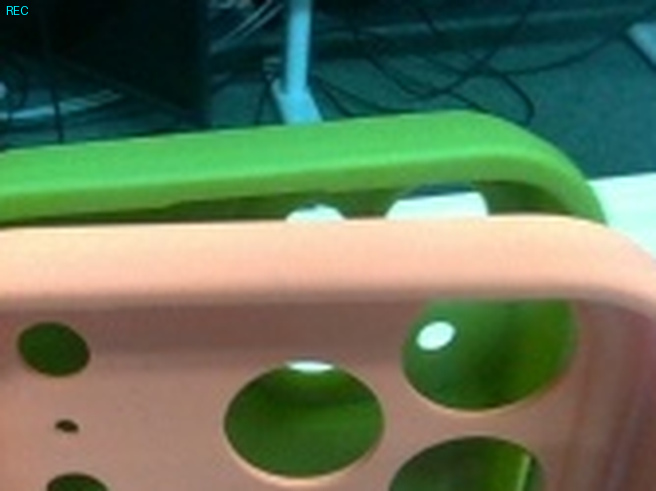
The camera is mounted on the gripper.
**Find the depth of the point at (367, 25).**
1.92 m

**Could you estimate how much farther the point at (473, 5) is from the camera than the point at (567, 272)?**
1.93 m

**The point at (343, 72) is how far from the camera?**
1.77 m

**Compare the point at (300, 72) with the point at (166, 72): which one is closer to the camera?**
the point at (166, 72)

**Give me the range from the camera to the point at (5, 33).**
1.39 m

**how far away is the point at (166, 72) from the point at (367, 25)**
0.66 m

